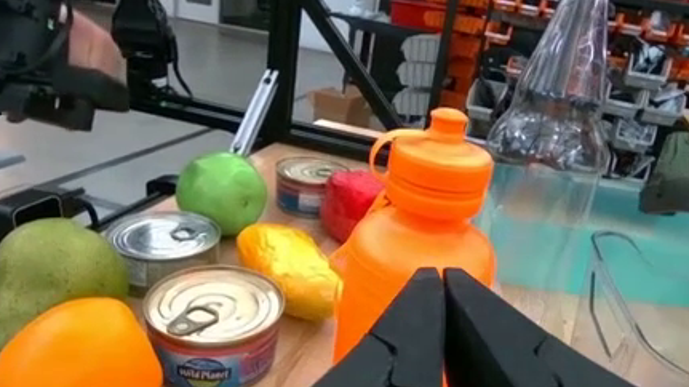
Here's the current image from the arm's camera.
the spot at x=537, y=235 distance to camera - 37.2 cm.
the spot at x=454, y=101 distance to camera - 270.5 cm.
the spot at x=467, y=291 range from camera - 8.9 cm.
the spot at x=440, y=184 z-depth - 22.0 cm.
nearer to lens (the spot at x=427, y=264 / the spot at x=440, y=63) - The spot at x=427, y=264.
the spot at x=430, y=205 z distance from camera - 22.5 cm.
